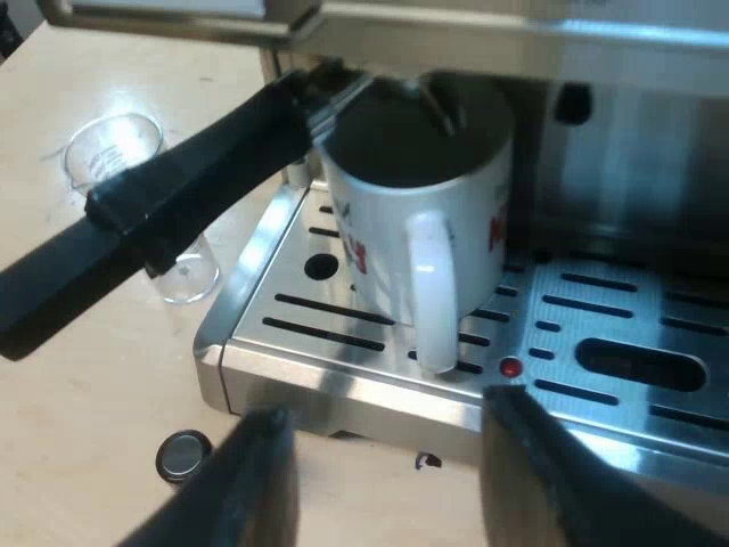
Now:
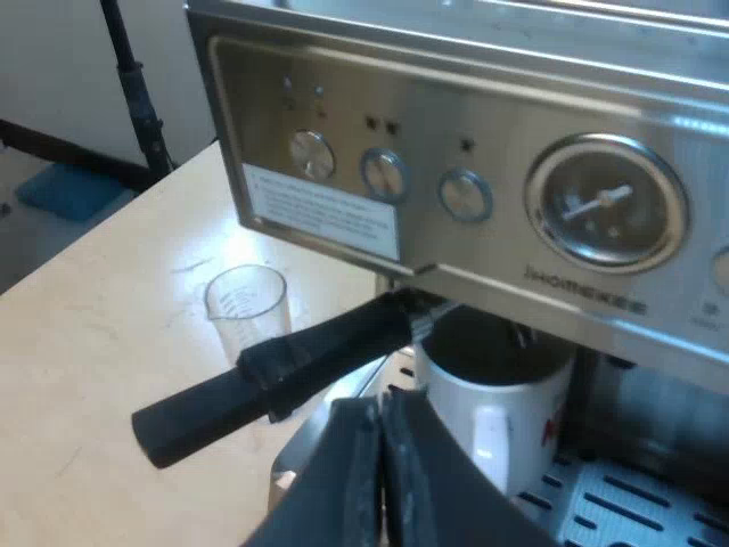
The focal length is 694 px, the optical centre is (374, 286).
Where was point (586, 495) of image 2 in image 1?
[544, 298]
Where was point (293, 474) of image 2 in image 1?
[218, 347]
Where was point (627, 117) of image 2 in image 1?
out of view
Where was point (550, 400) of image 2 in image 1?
[492, 193]
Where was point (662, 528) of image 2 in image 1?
[632, 314]
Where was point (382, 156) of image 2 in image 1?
out of view
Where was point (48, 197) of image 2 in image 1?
out of view
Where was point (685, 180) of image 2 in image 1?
out of view
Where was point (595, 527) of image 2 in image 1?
[559, 328]
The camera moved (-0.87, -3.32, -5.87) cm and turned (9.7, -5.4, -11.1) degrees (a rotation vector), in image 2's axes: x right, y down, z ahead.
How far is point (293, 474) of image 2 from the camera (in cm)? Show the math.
Same point in image 1: (218, 347)
Lens distortion: small
Corrected for the turn = (218, 347) rotated by (-9.7, 5.4, 11.1) degrees = (262, 440)
Disparity in y = 440 - 474 = -34 px
Pixels from centre = 440 - 286 = 154 px
Depth = (focal length * move down - pixels from centre * move ahead) / disparity = (694 * (-3.32) - 154 * (-5.87)) / (-34) = (-2304.08 - (-903.98)) / (-34) = -1400.1 / (-34) = 41.2 cm
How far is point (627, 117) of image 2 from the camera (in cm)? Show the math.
Same point in image 1: out of view, so can't triangulate
Estimated depth ~ 18.7 cm
